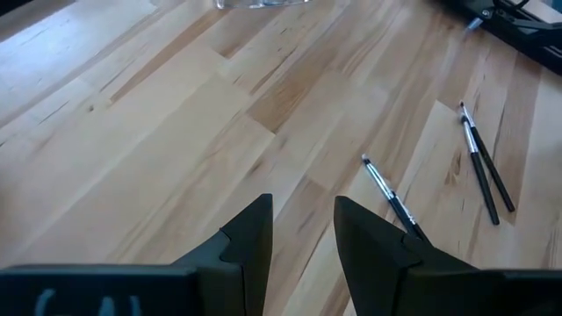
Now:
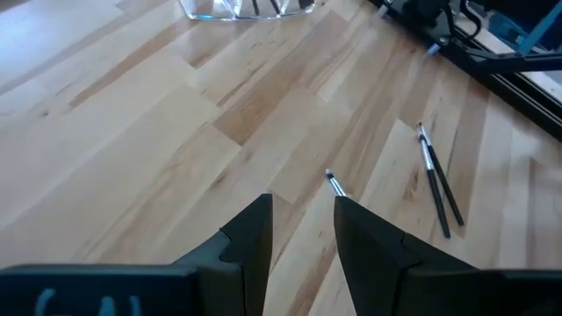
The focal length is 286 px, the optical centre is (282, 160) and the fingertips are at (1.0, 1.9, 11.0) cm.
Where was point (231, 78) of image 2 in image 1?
[262, 66]
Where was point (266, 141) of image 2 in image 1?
[300, 128]
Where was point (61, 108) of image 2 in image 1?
[105, 103]
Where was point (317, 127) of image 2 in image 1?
[351, 112]
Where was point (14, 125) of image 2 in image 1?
[64, 122]
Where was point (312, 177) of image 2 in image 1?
[348, 163]
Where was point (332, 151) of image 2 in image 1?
[368, 136]
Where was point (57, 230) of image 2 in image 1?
[105, 218]
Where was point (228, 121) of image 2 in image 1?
[261, 109]
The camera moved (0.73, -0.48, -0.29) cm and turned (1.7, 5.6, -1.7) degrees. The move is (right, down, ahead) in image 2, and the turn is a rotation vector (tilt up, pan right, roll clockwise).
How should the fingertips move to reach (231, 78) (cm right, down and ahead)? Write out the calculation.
Match in image 1: (262, 66)
Lens distortion: small
Corrected for the turn = (262, 66) rotated by (-1.7, -5.6, 1.7) degrees = (237, 73)
Shift in x = 237 - 231 = 6 px, too small to triangulate
Estimated depth ≈ 31.7 cm
Right of the camera = (x - centre x) × depth / focal length = (231 - 282) × 31.7 / 286 = -5.7 cm
Down from the camera = (y - centre y) × depth / focal length = (78 - 160) × 31.7 / 286 = -9.1 cm
Offset = (right, down, depth) - fingertips = (-5.7, -9.1, 31.7) - (1.0, 1.9, 11.0) = (-6.7, -11.0, 20.7) cm
Is that point where the fingertips would close? no
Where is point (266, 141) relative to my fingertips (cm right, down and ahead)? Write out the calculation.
Match in image 1: (300, 128)
Lens distortion: small
Corrected for the turn = (300, 128) rotated by (-1.7, -5.6, 1.7) degrees = (273, 137)
Shift in x = 273 - 266 = 7 px, too small to triangulate
Estimated depth ≈ 29.7 cm
Right of the camera = (x - centre x) × depth / focal length = (266 - 282) × 29.7 / 286 = -1.7 cm
Down from the camera = (y - centre y) × depth / focal length = (141 - 160) × 29.7 / 286 = -2.0 cm
Offset = (right, down, depth) - fingertips = (-1.7, -2.0, 29.7) - (1.0, 1.9, 11.0) = (-2.7, -3.9, 18.7) cm
Is that point where the fingertips would close? no
